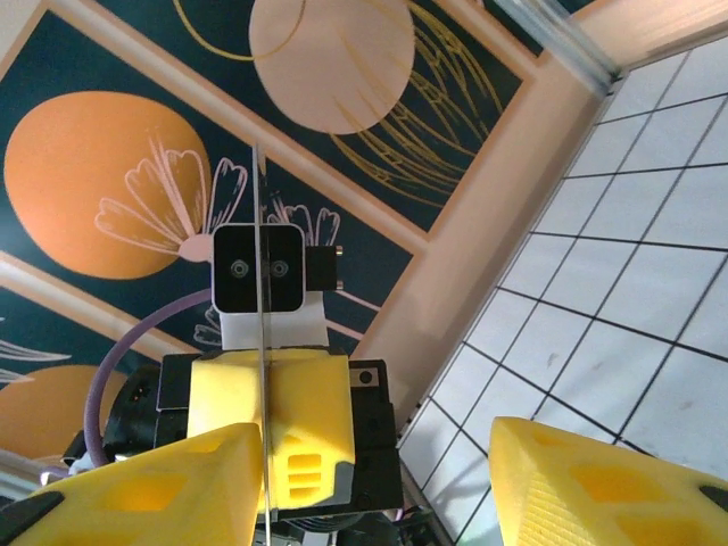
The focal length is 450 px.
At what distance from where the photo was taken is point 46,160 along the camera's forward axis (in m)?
0.606

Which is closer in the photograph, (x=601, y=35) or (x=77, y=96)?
(x=77, y=96)

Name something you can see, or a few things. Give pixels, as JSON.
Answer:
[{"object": "card", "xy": [259, 284]}]

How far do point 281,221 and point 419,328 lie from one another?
29.3 centimetres

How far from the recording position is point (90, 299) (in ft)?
2.109

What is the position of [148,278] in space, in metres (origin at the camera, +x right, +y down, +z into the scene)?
(-0.317, 0.000, 0.658)

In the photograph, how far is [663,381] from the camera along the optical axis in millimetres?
398

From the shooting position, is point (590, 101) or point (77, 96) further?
point (590, 101)

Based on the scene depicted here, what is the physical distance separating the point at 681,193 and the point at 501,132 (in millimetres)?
330

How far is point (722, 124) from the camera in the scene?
490 mm

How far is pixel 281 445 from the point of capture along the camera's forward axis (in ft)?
0.394

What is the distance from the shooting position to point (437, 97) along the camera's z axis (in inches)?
28.54

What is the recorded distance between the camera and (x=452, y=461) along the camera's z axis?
0.576m

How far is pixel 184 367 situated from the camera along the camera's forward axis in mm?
192

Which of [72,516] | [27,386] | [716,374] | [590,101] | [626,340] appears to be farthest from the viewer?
[590,101]

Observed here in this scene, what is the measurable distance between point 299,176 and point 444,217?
24.8 cm

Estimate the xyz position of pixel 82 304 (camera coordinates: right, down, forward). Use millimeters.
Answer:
(-405, 38, 642)

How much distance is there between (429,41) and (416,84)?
70 millimetres
